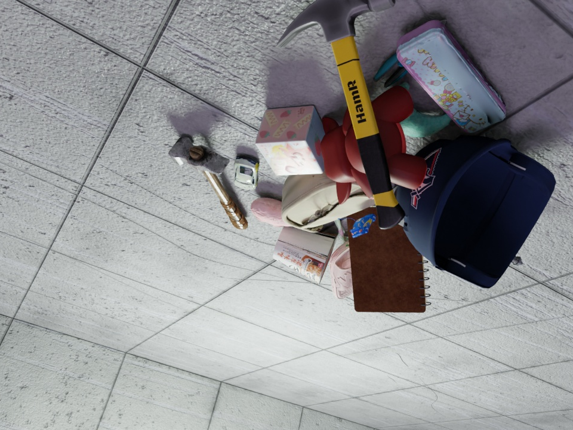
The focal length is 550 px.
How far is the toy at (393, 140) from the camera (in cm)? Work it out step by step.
Edge pixels: (393, 86), (415, 189)
Actual size parallel to the image plane ≈ 16.5 cm
Apparent size = √((415 - 393)² + (189 - 86)²) = 105 px
Depth = focal length × actual size / apparent size = 550 × 16.5 / 105 = 86.4 cm
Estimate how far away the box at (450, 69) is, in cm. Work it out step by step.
Edge pixels: (412, 30), (487, 127)
Actual size parallel to the image plane ≈ 17.8 cm
Apparent size = √((487 - 412)² + (127 - 30)²) = 123 px
Depth = focal length × actual size / apparent size = 550 × 17.8 / 123 = 79.6 cm
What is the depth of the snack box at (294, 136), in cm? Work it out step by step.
Edge pixels: (289, 107), (289, 175)
Actual size parallel to the image plane ≈ 11.9 cm
Apparent size = 175 - 107 = 68 px
Depth = focal length × actual size / apparent size = 550 × 11.9 / 68 = 96.2 cm
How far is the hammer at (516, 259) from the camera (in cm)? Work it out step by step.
Edge pixels: (395, 193), (523, 263)
Actual size parallel to the image plane ≈ 28.4 cm
Apparent size = √((523 - 395)² + (263 - 193)²) = 146 px
Depth = focal length × actual size / apparent size = 550 × 28.4 / 146 = 107.0 cm
